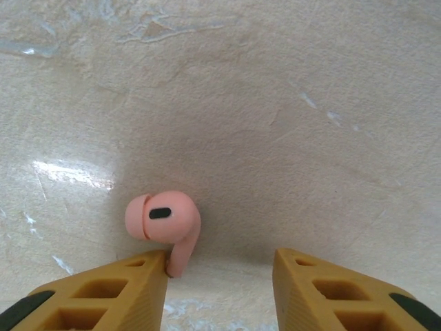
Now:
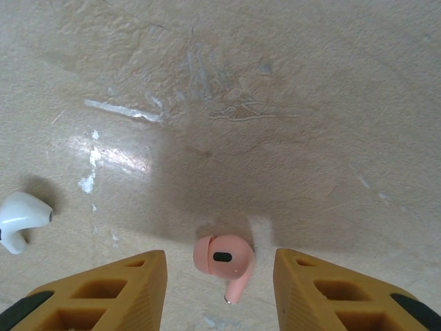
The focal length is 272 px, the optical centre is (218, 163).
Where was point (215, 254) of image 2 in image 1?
[150, 212]
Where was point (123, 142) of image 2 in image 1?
[16, 89]
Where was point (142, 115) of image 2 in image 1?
[32, 49]
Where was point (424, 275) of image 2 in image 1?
[389, 203]
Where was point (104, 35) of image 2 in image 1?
out of view
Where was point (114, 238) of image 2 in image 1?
[30, 220]
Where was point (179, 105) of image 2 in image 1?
[77, 30]
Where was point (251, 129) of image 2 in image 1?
[169, 50]
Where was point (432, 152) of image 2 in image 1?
[374, 54]
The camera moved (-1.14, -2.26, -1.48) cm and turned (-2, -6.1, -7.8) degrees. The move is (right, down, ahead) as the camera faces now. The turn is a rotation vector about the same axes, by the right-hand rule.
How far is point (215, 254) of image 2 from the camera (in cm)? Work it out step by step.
In image 1: (150, 212)
Lens distortion: small
Without the rotation = (150, 212) rotated by (2, 6.1, 7.8) degrees = (175, 194)
Disparity in y = 194 − 254 = -60 px
Pixels from centre = 194 − 163 = 31 px
Depth = (focal length × move down − pixels from centre × move ahead) ÷ disparity = (272 × (-2.26) − 31 × (-1.48)) ÷ (-60) = (-614.72 − (-45.88)) ÷ (-60) = -568.84 ÷ (-60) = 9.5 cm
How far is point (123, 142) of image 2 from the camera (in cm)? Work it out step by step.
In image 1: (16, 89)
Lens distortion: small
Without the rotation = (16, 89) rotated by (2, 6.1, 7.8) degrees = (67, 61)
Disparity in y = 61 − 142 = -81 px
Pixels from centre = 61 − 163 = -102 px
Depth = (focal length × move down − pixels from centre × move ahead) ÷ disparity = (272 × (-2.26) − (-102) × (-1.48)) ÷ (-81) = (-614.72 − 150.96) ÷ (-81) = -765.68 ÷ (-81) = 9.5 cm
